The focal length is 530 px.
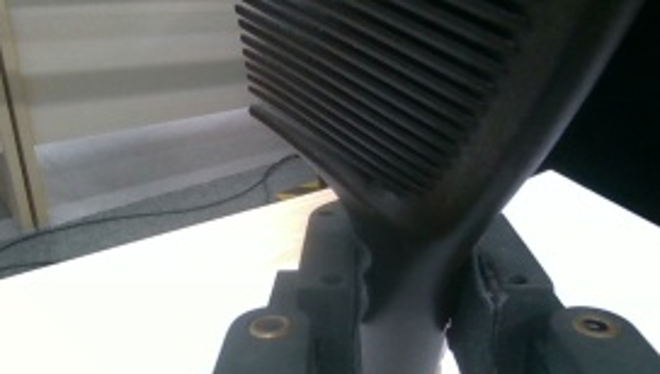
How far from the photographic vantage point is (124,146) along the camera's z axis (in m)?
1.675

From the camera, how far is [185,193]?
1.703 metres

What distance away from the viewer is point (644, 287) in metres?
0.397

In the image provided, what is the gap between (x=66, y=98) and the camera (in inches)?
51.85

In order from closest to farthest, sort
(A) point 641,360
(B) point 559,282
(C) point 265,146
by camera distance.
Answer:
(A) point 641,360
(B) point 559,282
(C) point 265,146

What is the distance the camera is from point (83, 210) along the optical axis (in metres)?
1.548

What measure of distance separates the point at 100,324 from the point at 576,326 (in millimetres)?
323

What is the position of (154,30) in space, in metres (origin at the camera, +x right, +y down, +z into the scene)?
(-0.443, -0.394, 1.366)

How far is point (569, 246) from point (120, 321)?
0.352 metres

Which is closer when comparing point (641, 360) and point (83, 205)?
point (641, 360)

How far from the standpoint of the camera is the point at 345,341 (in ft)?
0.254

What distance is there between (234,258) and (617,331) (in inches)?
13.78

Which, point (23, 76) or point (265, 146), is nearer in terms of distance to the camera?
point (23, 76)

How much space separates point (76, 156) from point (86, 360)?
4.738ft

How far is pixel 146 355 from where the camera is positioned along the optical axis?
291mm

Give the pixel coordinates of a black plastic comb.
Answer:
(408,76)

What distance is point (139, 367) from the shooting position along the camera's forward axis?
284 millimetres

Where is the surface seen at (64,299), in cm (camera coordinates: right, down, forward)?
(-17.2, 7.3, 34.4)
